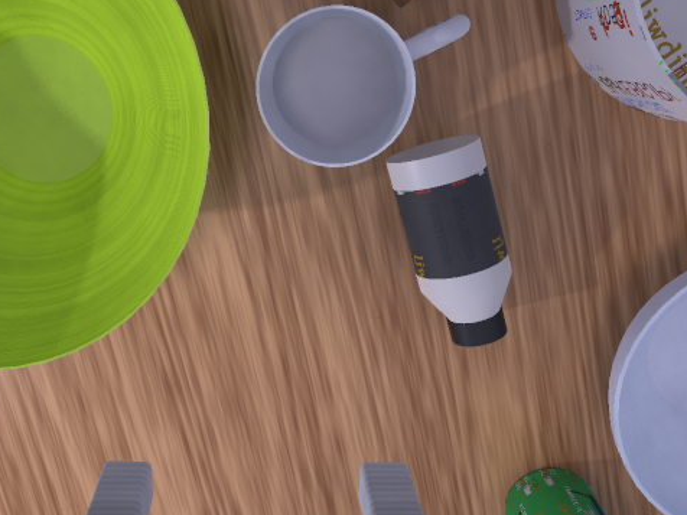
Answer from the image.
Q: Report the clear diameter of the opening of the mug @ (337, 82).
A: roughly 6.9 centimeters
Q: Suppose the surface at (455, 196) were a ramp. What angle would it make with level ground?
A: roughly 7 degrees
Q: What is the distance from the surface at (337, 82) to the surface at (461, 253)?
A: roughly 11.2 centimeters
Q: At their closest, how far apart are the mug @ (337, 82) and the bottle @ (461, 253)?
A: roughly 1.3 centimeters
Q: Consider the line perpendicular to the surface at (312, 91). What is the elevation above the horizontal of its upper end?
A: roughly 90 degrees
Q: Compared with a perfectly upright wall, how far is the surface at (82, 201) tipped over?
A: roughly 45 degrees
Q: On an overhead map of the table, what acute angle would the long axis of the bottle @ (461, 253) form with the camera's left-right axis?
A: roughly 75 degrees
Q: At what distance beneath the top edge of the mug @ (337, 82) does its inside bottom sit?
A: roughly 6.4 centimeters
